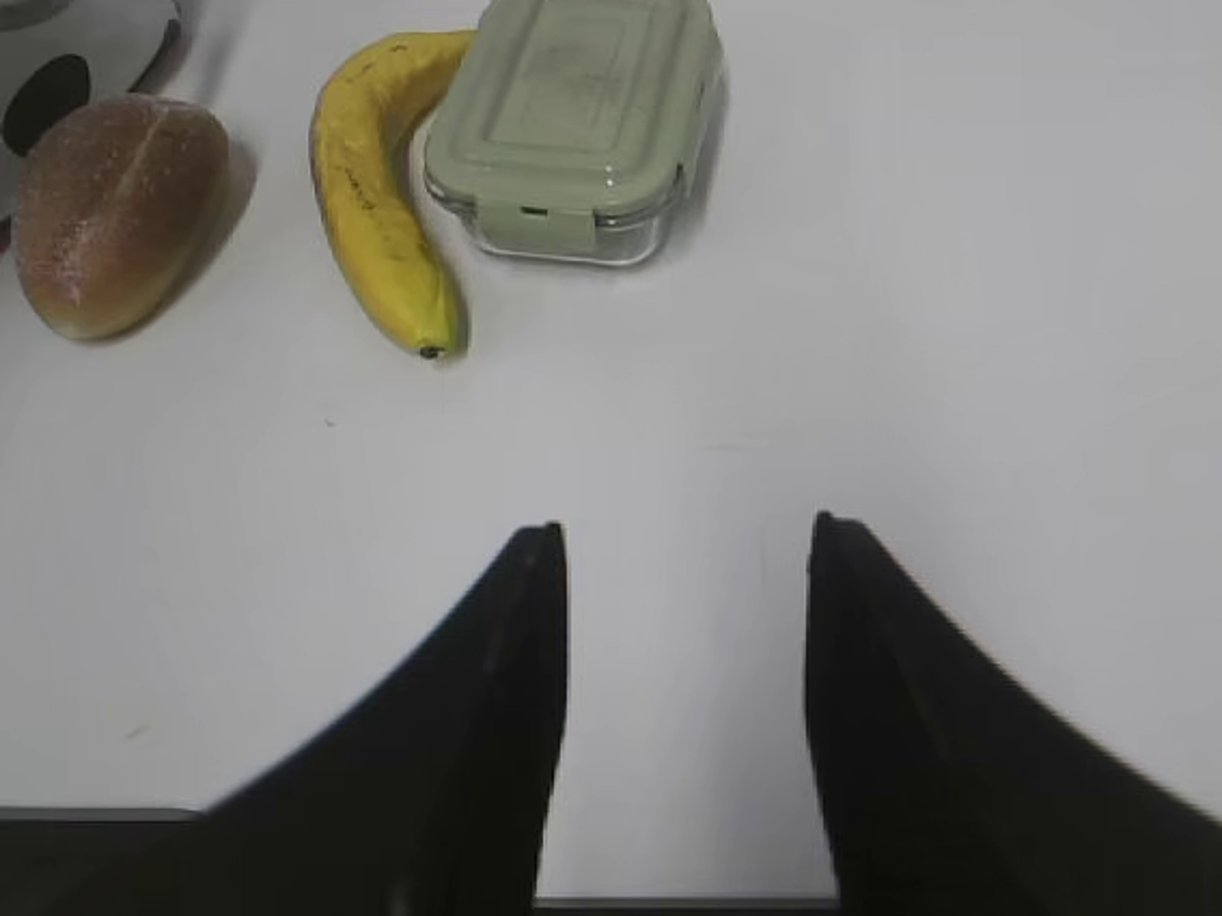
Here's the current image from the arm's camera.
Q1. Which vertical edge of the frame is the closest one to the banana, left or right?
A1. left

Q2. With the camera turning rightward, would whatever is at the centre of the current view leave the shot later or earlier than the banana?
A2. later

